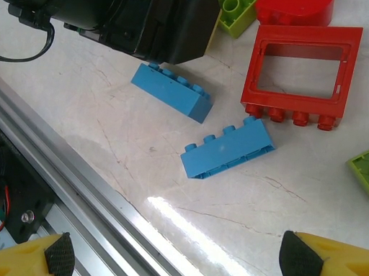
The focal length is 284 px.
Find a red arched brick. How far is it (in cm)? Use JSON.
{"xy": [295, 5], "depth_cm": 19.0}
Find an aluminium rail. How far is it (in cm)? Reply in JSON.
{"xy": [89, 213], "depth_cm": 28.3}
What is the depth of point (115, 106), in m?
0.283
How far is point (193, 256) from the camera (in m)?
0.228
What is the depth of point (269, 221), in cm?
20.7
